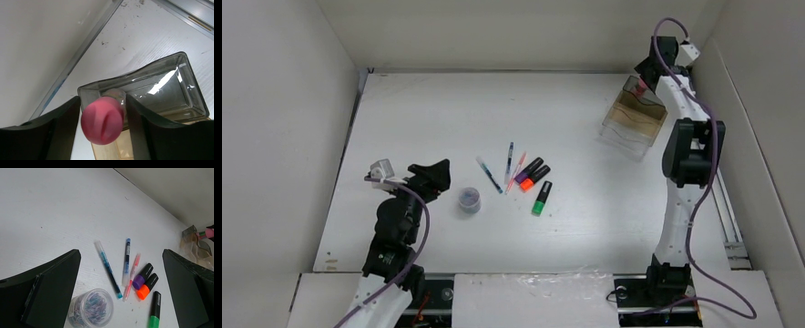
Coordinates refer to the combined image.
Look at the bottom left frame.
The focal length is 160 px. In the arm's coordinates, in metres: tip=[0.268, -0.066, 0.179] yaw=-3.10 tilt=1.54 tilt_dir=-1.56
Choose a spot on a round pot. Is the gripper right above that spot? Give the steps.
Round pot: pixel (90, 309)
Where the gripper would land: (52, 293)
Gap right in the image ~ 0.052 m
Gap up in the image ~ -0.024 m
Image right, in the arm's axes = (cos(yaw), sin(yaw)) = (cos(-3.10), sin(-3.10)) = (-0.999, -0.042)
Image up, in the arm's axes = (-sin(yaw), cos(yaw)) = (0.042, -0.999)
Move = gap right * image right + gap up * image up = 0.052 * (-0.999, -0.042) + (-0.024) * (0.042, -0.999) = (-0.053, 0.022) m
New position = tip + move = (0.268, -0.066) + (-0.053, 0.022) = (0.215, -0.044) m
Length of the move = sqrt((-0.053)**2 + 0.022**2) = 0.057 m
Lined up (within 0.02 m)? 0.057 >= 0.02, so no
